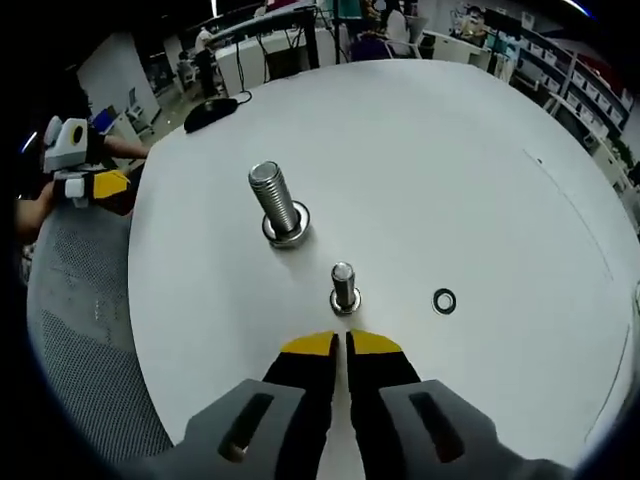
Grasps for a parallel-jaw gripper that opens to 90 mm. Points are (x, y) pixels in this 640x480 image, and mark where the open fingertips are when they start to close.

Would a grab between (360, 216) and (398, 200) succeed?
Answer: No

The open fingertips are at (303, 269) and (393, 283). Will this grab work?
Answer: Yes

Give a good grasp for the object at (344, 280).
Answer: [[313, 302], [374, 281]]

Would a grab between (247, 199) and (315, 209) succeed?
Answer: Yes

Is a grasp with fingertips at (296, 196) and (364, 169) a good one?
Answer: No

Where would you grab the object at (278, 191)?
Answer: [[250, 220], [306, 193]]

